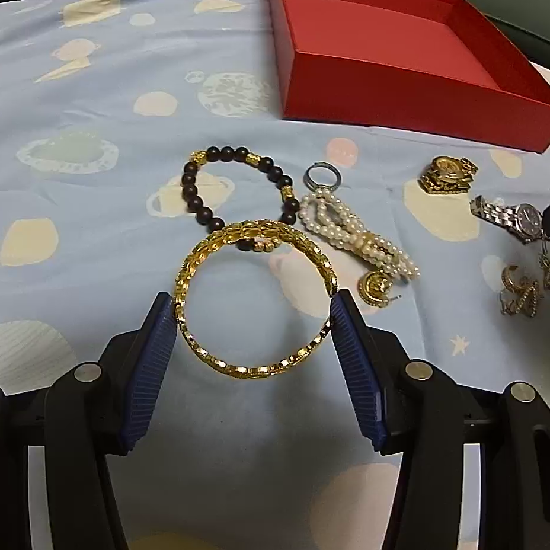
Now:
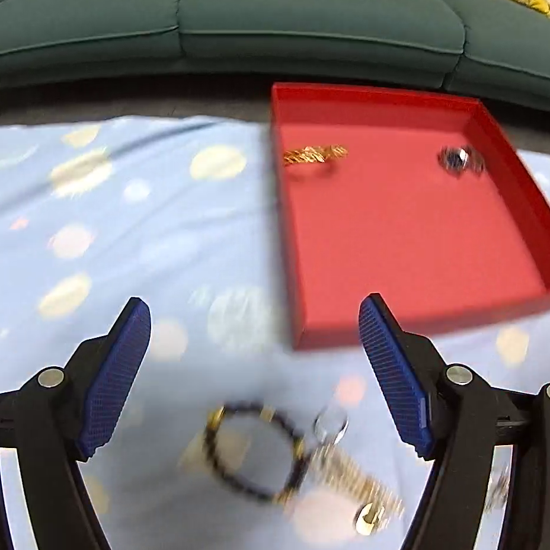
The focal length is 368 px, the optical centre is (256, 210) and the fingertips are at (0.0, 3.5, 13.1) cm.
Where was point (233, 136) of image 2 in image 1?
out of view
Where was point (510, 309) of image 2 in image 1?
[496, 131]
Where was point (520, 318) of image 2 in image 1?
[510, 147]
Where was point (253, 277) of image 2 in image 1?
[246, 68]
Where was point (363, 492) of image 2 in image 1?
[366, 248]
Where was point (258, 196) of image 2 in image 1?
[255, 25]
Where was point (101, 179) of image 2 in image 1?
[110, 15]
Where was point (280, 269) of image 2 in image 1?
[272, 65]
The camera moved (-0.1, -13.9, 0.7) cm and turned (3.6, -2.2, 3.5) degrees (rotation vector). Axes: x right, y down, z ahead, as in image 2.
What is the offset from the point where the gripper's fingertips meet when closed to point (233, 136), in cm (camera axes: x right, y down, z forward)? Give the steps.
In image 1: out of view, so can't triangulate
Estimated depth ≈ 36.3 cm
Right of the camera = (x - centre x) * depth / focal length = (233 - 256) * 36.3 / 368 = -2.3 cm
Down from the camera = (y - centre y) * depth / focal length = (136 - 210) * 36.3 / 368 = -7.3 cm
From the fingertips = (right, down, depth) - fingertips = (-2.3, -7.3, 36.3) - (0.0, 3.5, 13.1) = (-2.3, -10.8, 23.2) cm
Between the fingers? no
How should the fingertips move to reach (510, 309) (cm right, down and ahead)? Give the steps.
In image 1: (496, 131)
Lens distortion: too large to triangulate
Estimated depth ≈ 20.5 cm
Right of the camera ≈ 17.7 cm
Down from the camera ≈ 6.9 cm
From the fingertips = (right, down, depth) - fingertips = (17.7, 6.9, 20.5) - (0.0, 3.5, 13.1) = (17.7, 3.4, 7.4) cm
Between the fingers? no
